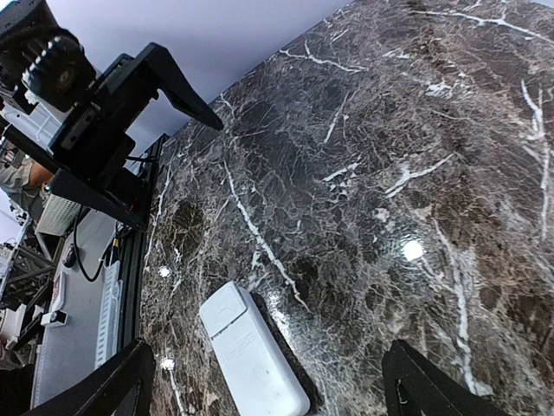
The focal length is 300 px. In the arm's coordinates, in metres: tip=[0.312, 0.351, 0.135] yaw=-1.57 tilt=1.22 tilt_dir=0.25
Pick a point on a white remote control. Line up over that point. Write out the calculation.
White remote control: pixel (264, 386)
Spot straight below the gripper: (369, 380)
Gap right in the picture ≈ -0.074 m
Gap up in the picture ≈ 0.003 m
Picture right, in the arm's axes = (cos(yaw), sin(yaw)) = (cos(-1.57), sin(-1.57)) = (0.001, -1.000)
Picture up, in the arm's axes = (-sin(yaw), cos(yaw)) = (1.000, 0.001)
Move = gap right × picture right + gap up × picture up = -0.074 × (0.001, -1.000) + 0.003 × (1.000, 0.001) = (0.003, 0.074) m
Target = tip + move = (0.312, 0.351) + (0.003, 0.074) = (0.315, 0.425) m
Length of the move = √(0.003² + 0.074²) = 0.074 m
Already lined up (within 0.02 m)? 0.074 ≥ 0.02, so no
